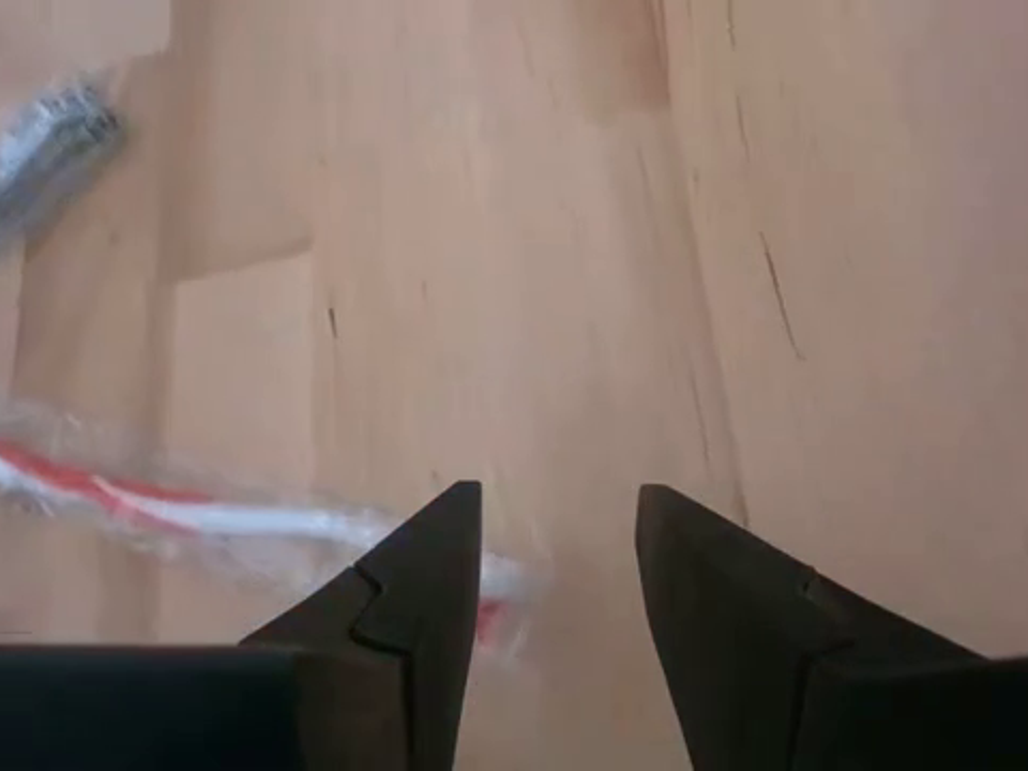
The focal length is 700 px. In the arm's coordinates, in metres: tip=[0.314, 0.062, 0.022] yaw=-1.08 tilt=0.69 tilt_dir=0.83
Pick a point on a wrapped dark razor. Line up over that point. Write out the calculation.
Wrapped dark razor: pixel (1, 174)
Spot straight below the gripper: (602, 527)
Error right in the image ≈ -0.165 m
Error up in the image ≈ 0.099 m
Image right, in the arm's axes = (cos(yaw), sin(yaw)) = (cos(-1.08), sin(-1.08)) = (0.471, -0.882)
Image up, in the arm's axes = (-sin(yaw), cos(yaw)) = (0.882, 0.471)
Move = error right * image right + error up * image up = -0.165 * (0.471, -0.882) + 0.099 * (0.882, 0.471) = (0.010, 0.192) m
Goal = tip + move = (0.314, 0.062) + (0.010, 0.192) = (0.324, 0.254) m
Distance to move = sqrt(0.010^2 + 0.192^2) = 0.192 m
Already lined up (within 0.02 m)? 0.192 >= 0.02, so no
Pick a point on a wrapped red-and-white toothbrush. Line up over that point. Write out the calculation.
Wrapped red-and-white toothbrush: pixel (148, 504)
Spot straight below the gripper: (602, 527)
Error right in the image ≈ -0.105 m
Error up in the image ≈ 0.006 m
Image right, in the arm's axes = (cos(yaw), sin(yaw)) = (cos(-1.08), sin(-1.08)) = (0.471, -0.882)
Image up, in the arm's axes = (-sin(yaw), cos(yaw)) = (0.882, 0.471)
Move = error right * image right + error up * image up = -0.105 * (0.471, -0.882) + 0.006 * (0.882, 0.471) = (-0.044, 0.095) m
Goal = tip + move = (0.314, 0.062) + (-0.044, 0.095) = (0.270, 0.157) m
Distance to move = sqrt((-0.044)^2 + 0.095^2) = 0.105 m
Already lined up (within 0.02 m)? 0.105 >= 0.02, so no
